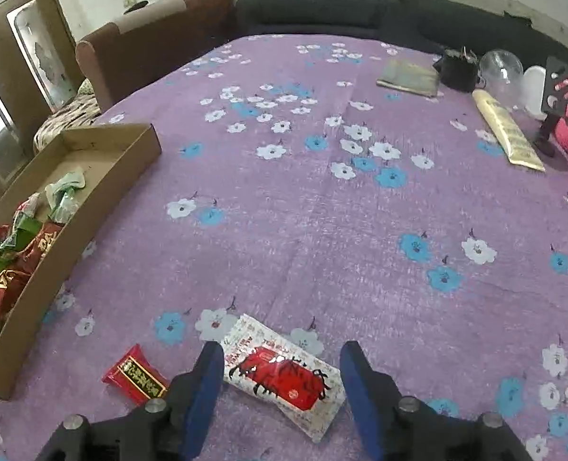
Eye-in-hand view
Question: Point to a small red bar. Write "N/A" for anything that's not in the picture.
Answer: (135, 375)

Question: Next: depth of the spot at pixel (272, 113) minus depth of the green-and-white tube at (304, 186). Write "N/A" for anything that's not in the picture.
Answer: N/A

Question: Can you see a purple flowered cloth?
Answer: Yes

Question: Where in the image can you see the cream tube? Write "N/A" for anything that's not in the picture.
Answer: (508, 133)

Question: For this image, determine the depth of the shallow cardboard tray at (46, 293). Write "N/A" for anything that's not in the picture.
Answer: 17.6 centimetres

